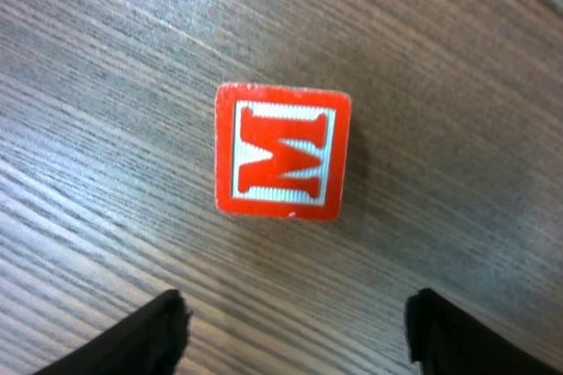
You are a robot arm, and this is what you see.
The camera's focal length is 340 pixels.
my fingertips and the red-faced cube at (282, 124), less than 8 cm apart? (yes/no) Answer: yes
